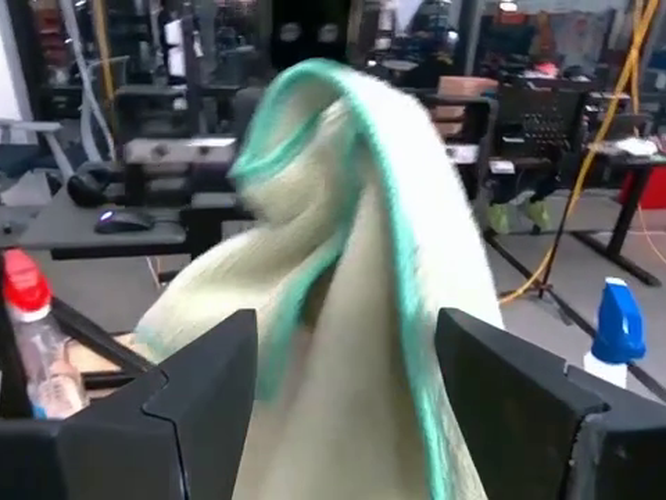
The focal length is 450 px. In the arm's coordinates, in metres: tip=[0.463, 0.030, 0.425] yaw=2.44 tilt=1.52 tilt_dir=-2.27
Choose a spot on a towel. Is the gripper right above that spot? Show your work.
Towel: pixel (343, 278)
Where the gripper would land: (345, 439)
Error right in the image ≈ -0.002 m
Error up in the image ≈ 0.021 m
Image right, in the arm's axes = (cos(yaw), sin(yaw)) = (cos(2.44), sin(2.44)) = (-0.764, 0.645)
Image up, in the arm's axes = (-sin(yaw), cos(yaw)) = (-0.645, -0.764)
Move = error right × image right + error up × image up = -0.002 × (-0.764, 0.645) + 0.021 × (-0.645, -0.764) = (-0.012, -0.017) m
Goal = tip + move = (0.463, 0.030) + (-0.012, -0.017) = (0.451, 0.013) m
Length of the move = √((-0.012)² + (-0.017)²) = 0.021 m
Lined up (within 0.02 m)? 0.021 ≥ 0.02, so no
